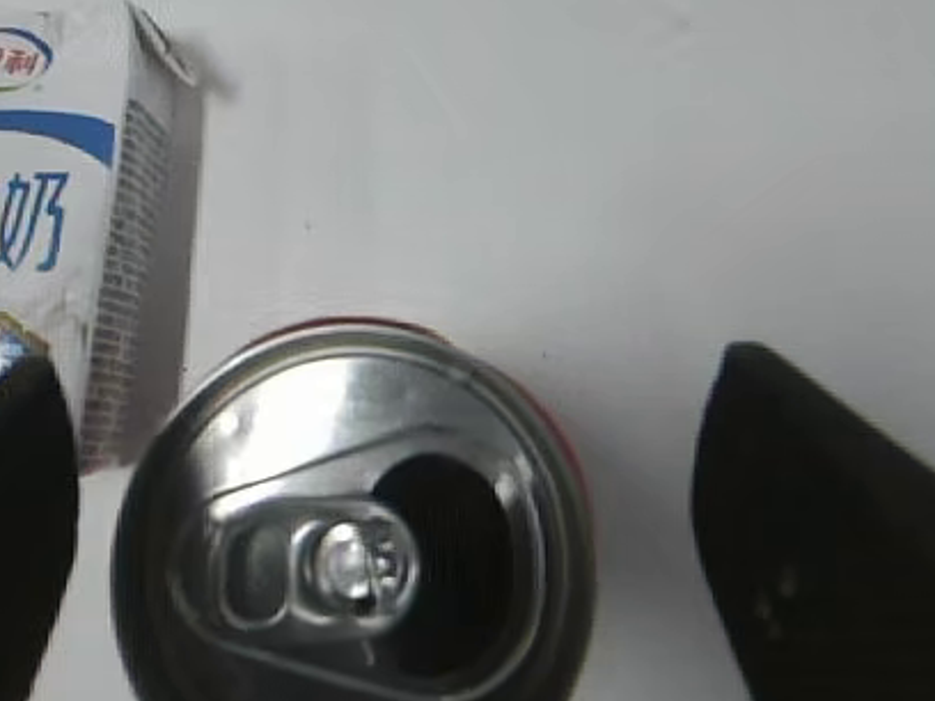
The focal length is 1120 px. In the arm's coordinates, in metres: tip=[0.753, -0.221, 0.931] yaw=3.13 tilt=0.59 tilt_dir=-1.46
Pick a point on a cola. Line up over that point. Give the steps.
Cola: at (354, 573)
Where the gripper would land: (392, 444)
Error right in the image ≈ -0.004 m
Error up in the image ≈ -0.014 m
Image right, in the arm's axes = (cos(yaw), sin(yaw)) = (cos(3.13), sin(3.13)) = (-1.000, 0.012)
Image up, in the arm's axes = (-sin(yaw), cos(yaw)) = (-0.012, -1.000)
Move = error right · image right + error up · image up = -0.004 · (-1.000, 0.012) + (-0.014) · (-0.012, -1.000) = (0.004, 0.014) m
Target = tip + move = (0.753, -0.221) + (0.004, 0.014) = (0.757, -0.207) m
Distance to move = √(0.004² + 0.014²) = 0.015 m
Already lined up (within 0.02 m)? 0.015 < 0.02, so yes
